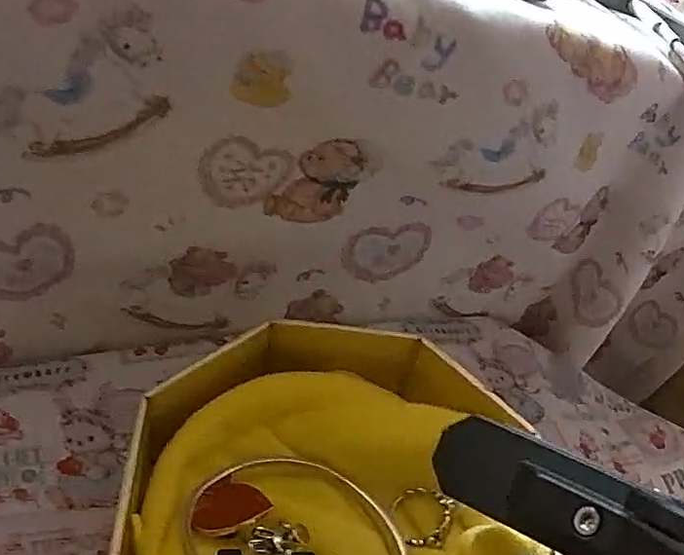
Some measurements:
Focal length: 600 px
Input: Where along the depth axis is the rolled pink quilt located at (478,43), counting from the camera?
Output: I don't see any rolled pink quilt in this image.
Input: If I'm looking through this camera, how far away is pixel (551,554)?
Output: Its depth is about 5.6 inches.
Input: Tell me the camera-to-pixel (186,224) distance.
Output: It's about 7.1 inches away.
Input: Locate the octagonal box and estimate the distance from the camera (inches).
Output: (352,359), 7.7 inches
